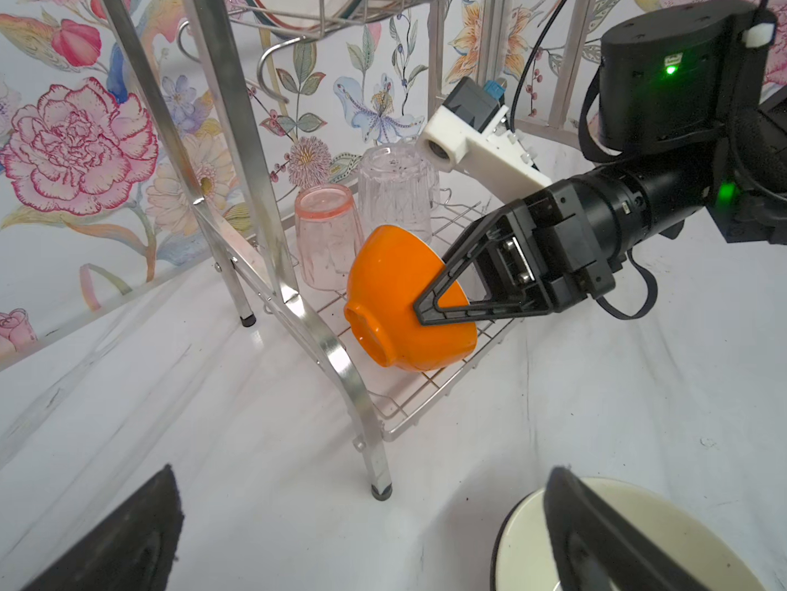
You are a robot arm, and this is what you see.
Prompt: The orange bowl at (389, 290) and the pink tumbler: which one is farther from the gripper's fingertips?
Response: pink tumbler

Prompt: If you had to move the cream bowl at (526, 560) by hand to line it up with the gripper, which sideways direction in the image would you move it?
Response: left

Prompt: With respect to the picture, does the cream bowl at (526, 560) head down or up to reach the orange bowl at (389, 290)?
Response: up

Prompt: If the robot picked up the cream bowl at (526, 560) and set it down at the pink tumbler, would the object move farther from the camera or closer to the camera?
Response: farther

